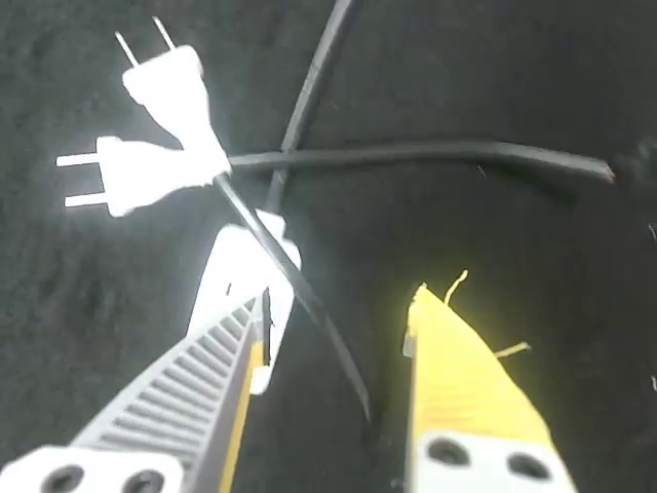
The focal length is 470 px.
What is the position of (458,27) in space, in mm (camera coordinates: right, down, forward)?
(47, -71, 156)

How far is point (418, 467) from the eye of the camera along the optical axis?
71 millimetres

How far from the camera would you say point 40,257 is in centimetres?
15.6

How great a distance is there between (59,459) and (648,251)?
0.197 m

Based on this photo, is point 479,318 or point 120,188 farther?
point 479,318

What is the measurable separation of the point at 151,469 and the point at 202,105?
0.374 feet

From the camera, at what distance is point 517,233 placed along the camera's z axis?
0.558 ft

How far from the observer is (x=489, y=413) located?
8.4 cm

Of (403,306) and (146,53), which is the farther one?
(403,306)

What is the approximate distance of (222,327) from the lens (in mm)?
108

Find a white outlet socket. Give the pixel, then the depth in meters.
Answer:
(242, 256), 0.144 meters

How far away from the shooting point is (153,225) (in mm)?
157

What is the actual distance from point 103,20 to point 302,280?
103 millimetres

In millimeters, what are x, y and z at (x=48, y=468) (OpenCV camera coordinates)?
(-39, 34, 69)

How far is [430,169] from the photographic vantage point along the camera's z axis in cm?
16.3

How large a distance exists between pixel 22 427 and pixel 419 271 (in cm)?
15.2

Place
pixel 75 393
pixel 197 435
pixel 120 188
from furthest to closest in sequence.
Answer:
1. pixel 75 393
2. pixel 120 188
3. pixel 197 435

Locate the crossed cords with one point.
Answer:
(412, 155)

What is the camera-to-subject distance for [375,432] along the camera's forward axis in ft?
0.585
